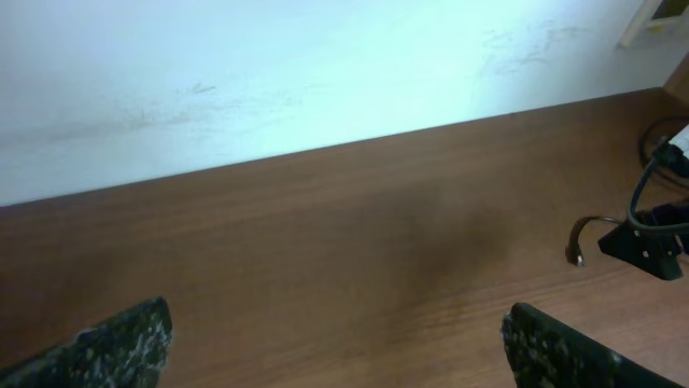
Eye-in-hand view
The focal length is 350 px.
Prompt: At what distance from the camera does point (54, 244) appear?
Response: About 58.4 cm from the camera.

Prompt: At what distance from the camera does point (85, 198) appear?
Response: About 64.9 cm from the camera.

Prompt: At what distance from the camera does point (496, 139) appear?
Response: About 76.5 cm from the camera.

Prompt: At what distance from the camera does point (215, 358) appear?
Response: About 46.6 cm from the camera.

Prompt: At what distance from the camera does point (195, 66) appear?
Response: About 55.6 cm from the camera.

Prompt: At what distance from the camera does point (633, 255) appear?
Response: About 35.4 cm from the camera.

